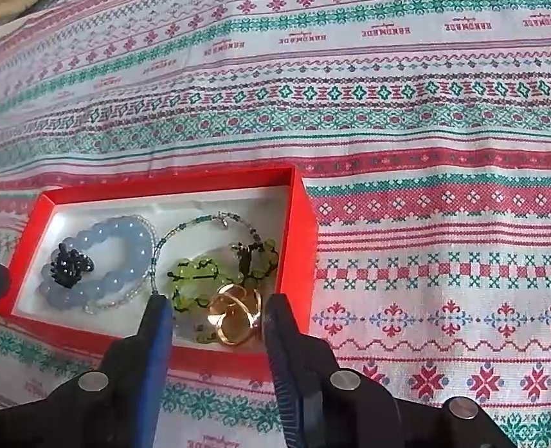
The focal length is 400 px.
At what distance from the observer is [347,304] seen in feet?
0.654

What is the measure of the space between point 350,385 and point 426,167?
0.542 feet

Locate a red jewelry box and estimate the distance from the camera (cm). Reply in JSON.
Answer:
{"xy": [305, 230], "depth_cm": 19.4}

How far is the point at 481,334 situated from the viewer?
0.165 meters

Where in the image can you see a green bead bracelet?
(195, 278)

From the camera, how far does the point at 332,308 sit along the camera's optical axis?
201 millimetres

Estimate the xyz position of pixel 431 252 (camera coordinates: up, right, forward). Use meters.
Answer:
(-0.015, 0.081, 0.194)

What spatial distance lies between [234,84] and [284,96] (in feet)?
0.165

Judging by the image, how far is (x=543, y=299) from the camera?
0.534 feet

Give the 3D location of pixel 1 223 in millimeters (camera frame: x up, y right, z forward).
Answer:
(-2, -240, 290)

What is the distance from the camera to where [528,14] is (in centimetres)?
24.1

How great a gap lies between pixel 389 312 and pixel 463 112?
13.8cm

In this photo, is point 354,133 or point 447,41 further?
point 447,41

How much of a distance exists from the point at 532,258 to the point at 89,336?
225 mm

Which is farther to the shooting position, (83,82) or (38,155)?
(83,82)

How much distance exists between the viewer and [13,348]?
23.4 centimetres

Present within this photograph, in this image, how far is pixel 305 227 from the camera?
0.638ft

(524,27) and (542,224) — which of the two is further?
(524,27)

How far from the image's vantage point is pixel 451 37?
10.45 inches

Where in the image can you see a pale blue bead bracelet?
(121,252)
